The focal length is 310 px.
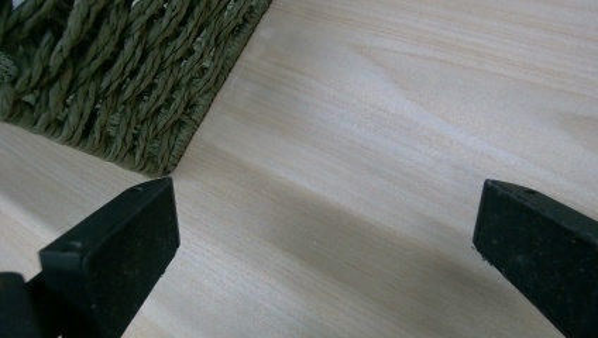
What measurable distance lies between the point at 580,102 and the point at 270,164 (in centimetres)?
12.2

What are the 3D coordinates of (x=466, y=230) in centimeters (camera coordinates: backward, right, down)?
(-11.1, 6.1, 2.3)

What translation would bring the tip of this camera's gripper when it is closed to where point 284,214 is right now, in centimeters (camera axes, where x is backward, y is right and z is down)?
(-1.5, -1.5, 1.3)

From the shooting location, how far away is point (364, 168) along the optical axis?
0.12m

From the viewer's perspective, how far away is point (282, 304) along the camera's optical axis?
11.9 cm

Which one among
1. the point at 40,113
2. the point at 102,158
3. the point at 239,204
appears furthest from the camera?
the point at 239,204

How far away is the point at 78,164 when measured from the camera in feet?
0.52

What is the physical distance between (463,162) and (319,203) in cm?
5.8

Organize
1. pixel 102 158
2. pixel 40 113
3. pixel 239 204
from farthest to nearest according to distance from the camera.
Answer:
pixel 239 204 > pixel 102 158 > pixel 40 113

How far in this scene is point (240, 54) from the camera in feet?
0.50

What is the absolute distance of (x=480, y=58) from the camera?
126 mm

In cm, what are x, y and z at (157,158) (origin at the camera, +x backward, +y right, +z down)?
(-13.3, -6.1, -0.4)

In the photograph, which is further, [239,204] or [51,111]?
[239,204]

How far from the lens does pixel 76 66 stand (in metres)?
0.09

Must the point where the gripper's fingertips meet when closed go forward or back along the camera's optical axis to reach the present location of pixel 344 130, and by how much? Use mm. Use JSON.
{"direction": "forward", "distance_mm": 19}

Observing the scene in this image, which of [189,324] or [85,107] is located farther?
[189,324]

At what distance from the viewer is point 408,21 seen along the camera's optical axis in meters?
0.14

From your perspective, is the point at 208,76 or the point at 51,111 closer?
the point at 51,111

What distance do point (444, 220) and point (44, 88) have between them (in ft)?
0.44

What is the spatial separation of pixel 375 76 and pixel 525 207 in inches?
3.22

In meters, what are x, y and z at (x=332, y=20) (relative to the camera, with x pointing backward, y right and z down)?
(-0.146, 0.016, -0.071)

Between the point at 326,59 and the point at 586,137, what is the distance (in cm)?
10.4

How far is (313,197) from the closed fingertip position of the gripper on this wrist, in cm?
1.6

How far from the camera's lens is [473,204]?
0.11 metres

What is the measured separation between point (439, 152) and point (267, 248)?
0.08m

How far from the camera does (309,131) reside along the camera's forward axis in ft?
0.44

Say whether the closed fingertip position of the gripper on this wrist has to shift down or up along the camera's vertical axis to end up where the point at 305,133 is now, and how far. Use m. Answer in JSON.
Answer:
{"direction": "up", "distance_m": 0.022}
